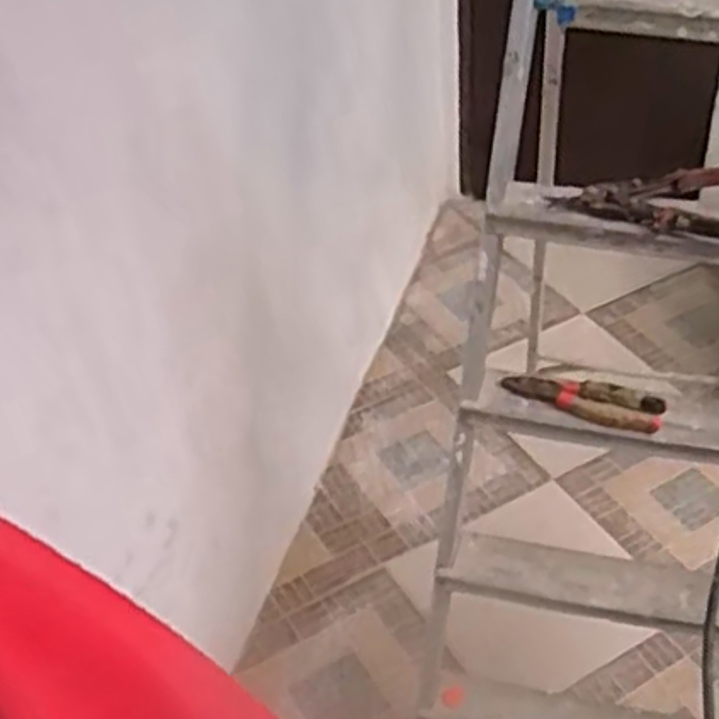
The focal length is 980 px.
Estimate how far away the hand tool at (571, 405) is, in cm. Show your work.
Edges: (513, 374), (658, 429)
Physical size parallel to the image plane: about 19.5 cm
Apparent size = sqrt((658 - 513)^2 + (429 - 374)^2) = 155 px
Depth = focal length * physical size / apparent size = 980 * 19.5 / 155 = 123.3 cm
